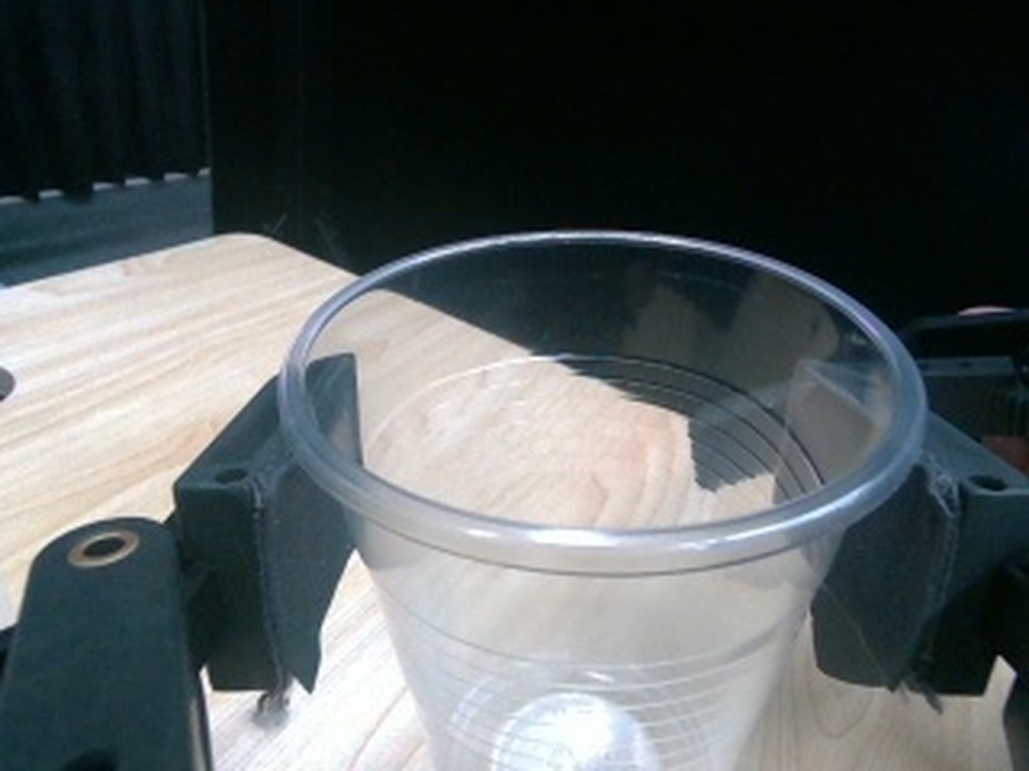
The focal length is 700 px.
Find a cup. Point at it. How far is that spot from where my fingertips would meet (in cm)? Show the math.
Where the fingertips would meet: at (567, 432), depth ≈ 11.4 cm
Cup: at (641, 403), depth ≈ 13.2 cm
Forward = object depth − fingertip depth = 13.2 − 11.4 = 1.8 cm
Right of the fingertips ≈ 1.6 cm
Down from the fingertips ≈ -0.4 cm
Straight-line distance = √(forward² + right² + down²) = √(1.8² + 1.6² + (-0.4)²) = 2.4 cm
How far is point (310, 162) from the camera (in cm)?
131.5
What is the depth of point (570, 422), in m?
0.14
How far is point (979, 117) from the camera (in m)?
0.68
